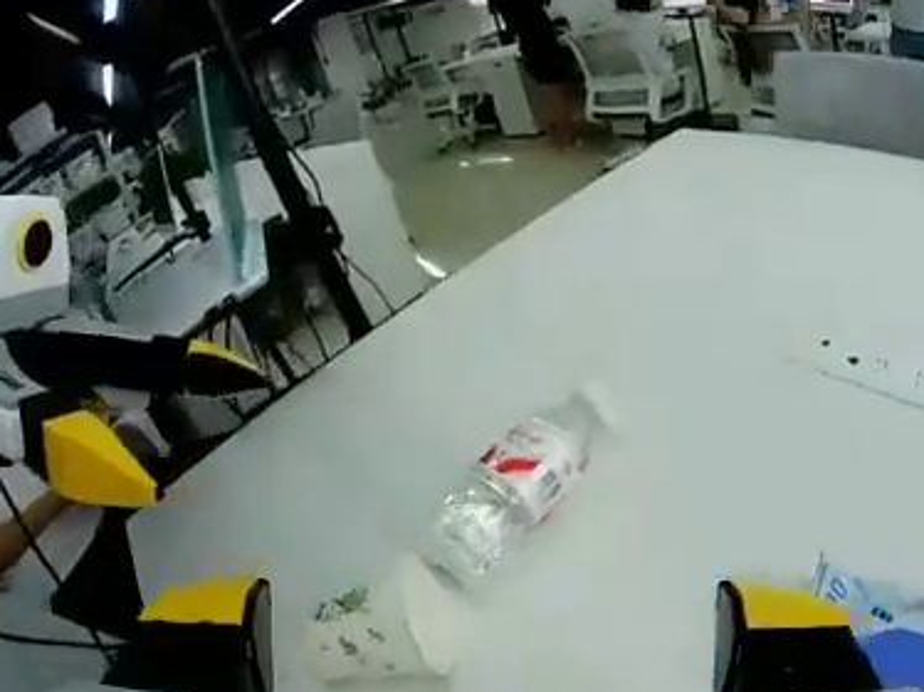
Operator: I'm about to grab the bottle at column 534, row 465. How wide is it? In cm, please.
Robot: The width of the bottle at column 534, row 465 is 5.9 centimeters.
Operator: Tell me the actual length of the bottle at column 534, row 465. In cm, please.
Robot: The longest measurement of the bottle at column 534, row 465 is around 17.4 centimeters.
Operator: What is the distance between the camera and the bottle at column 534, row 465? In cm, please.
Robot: In this image, the depth of the bottle at column 534, row 465 is roughly 33.6 centimeters.
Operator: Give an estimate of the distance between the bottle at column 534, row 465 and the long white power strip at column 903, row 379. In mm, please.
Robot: The segment joining the bottle at column 534, row 465 and the long white power strip at column 903, row 379 has a length of 322 millimeters.
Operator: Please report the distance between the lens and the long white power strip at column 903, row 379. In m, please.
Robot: The distance from the camera to the long white power strip at column 903, row 379 is 0.332 meters.
